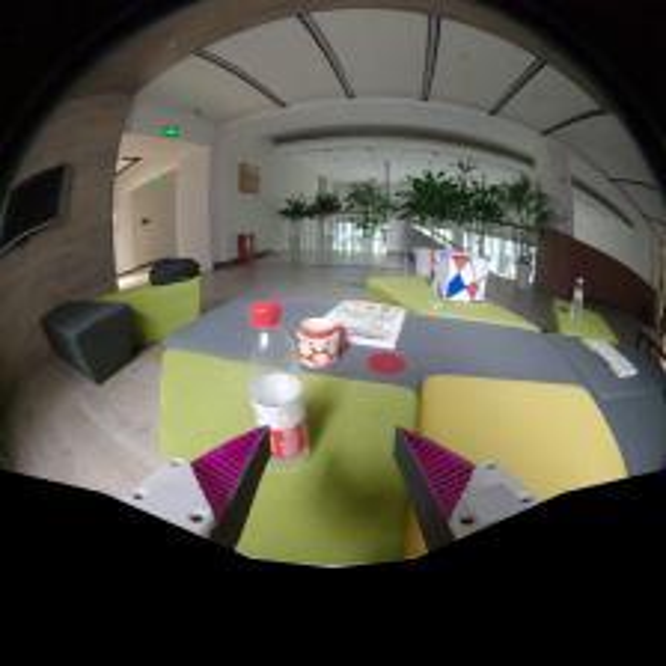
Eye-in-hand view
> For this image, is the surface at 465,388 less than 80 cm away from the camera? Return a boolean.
True
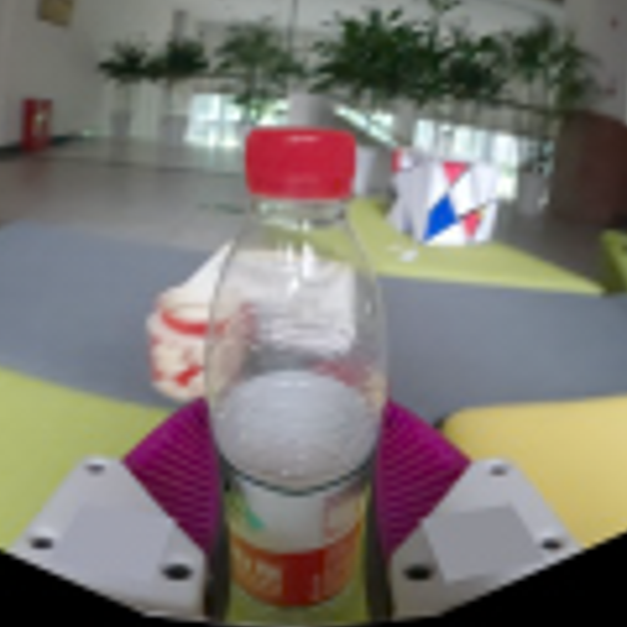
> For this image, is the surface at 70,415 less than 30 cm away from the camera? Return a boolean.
False
